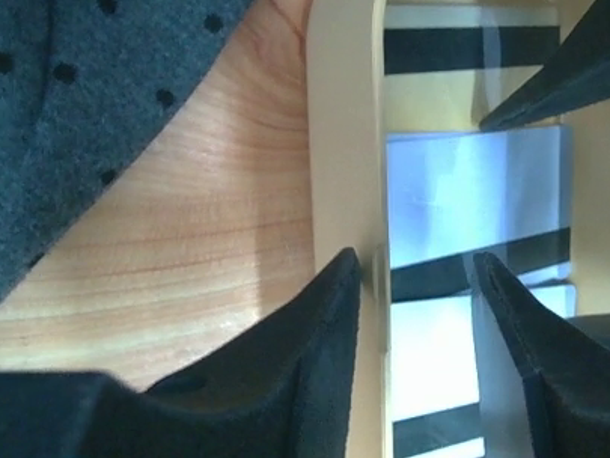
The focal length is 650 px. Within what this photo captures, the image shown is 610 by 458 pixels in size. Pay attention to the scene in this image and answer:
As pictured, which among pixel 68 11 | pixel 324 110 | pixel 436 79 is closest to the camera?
pixel 68 11

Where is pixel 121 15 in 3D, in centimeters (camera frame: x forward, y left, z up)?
(14.7, 3.9, 4.6)

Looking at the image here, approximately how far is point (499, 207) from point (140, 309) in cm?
10.8

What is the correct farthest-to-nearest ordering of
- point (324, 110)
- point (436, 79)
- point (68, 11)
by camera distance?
1. point (436, 79)
2. point (324, 110)
3. point (68, 11)

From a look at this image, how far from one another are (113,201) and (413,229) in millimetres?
81

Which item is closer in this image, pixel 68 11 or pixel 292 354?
pixel 292 354

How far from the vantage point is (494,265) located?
0.13 m

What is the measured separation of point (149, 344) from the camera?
0.17 metres

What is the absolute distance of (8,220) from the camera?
0.438ft

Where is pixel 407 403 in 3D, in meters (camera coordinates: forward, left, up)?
(0.199, -0.032, -0.053)

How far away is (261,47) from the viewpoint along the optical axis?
0.559 ft

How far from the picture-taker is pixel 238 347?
9.5 cm

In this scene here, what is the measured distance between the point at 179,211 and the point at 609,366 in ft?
0.38

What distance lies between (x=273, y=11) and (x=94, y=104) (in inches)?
2.16

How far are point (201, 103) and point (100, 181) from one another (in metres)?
0.04

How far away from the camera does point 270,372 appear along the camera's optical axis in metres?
0.08

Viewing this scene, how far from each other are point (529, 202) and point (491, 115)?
39 mm

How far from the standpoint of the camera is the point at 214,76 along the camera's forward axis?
0.17 meters

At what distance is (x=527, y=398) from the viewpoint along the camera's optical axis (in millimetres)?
68

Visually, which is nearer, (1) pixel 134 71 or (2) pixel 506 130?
(1) pixel 134 71

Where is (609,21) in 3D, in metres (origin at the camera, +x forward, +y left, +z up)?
(0.127, -0.064, 0.044)

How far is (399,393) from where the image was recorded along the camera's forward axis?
198 mm

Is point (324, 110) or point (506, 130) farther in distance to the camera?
point (506, 130)
